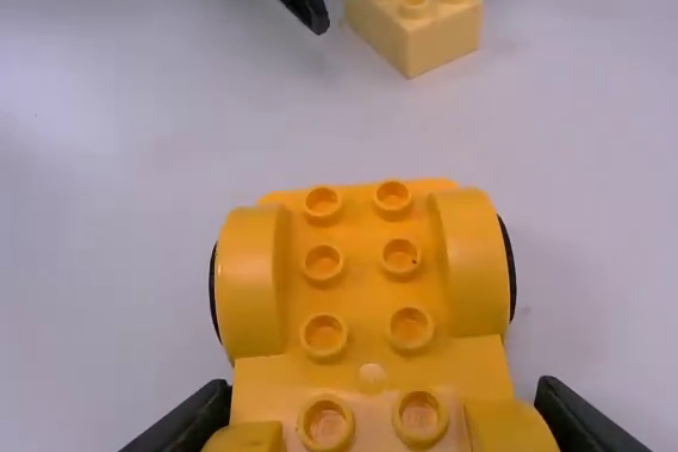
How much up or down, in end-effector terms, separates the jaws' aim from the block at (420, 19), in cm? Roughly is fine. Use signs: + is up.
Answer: +7
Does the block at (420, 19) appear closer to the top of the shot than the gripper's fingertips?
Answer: Yes.
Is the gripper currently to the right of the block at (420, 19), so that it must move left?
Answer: No.
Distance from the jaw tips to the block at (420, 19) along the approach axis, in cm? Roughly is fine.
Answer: 10
